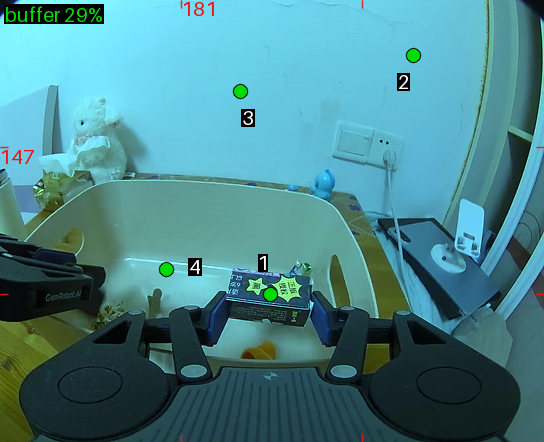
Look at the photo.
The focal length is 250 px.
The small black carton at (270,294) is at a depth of 13.4 cm.
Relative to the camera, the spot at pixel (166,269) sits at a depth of 31.6 cm.
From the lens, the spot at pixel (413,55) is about 40.0 cm away.
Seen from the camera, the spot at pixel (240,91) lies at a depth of 48.9 cm.
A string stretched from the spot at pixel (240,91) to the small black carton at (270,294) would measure 50.3 cm.
